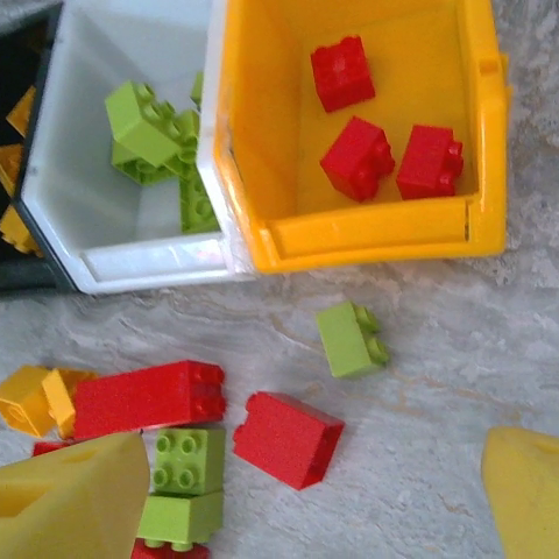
Operator: Which way should the orange-yellow bin seen at [439, 66] slide to reach the farther side edge of the photo, right or left?
[A] left [B] right
Robot: [A] left
Operator: Does the orange-yellow bin seen at [439, 66] come after or before the image centre in a right-to-left scan?
[A] after [B] before
Robot: [B] before
